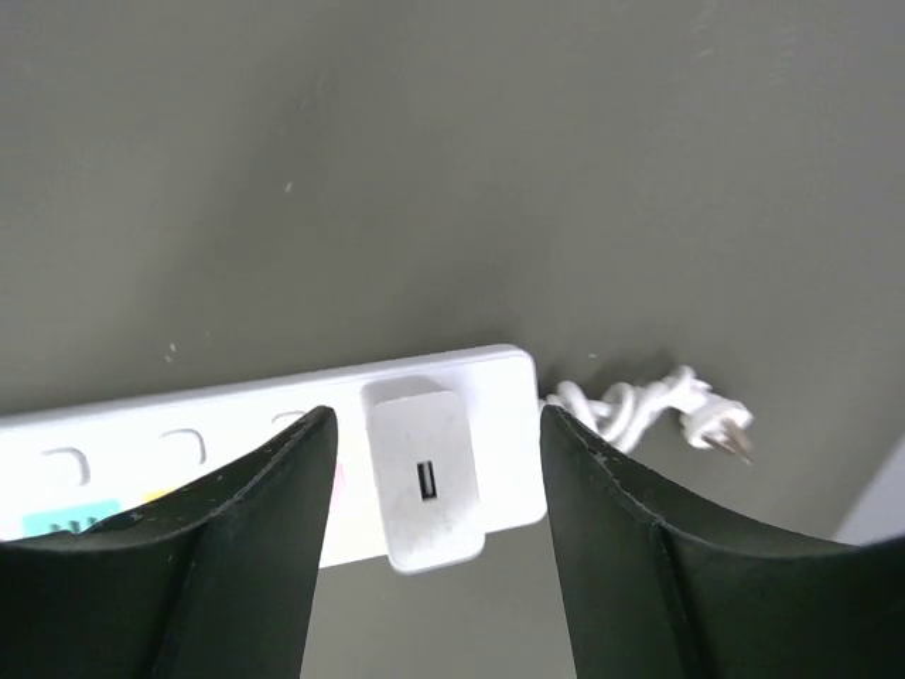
**Question:** With axes x right, y down, z forward, give the vector in mm that goes from the camera to the power strip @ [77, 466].
**Answer:** (-138, 45, 202)

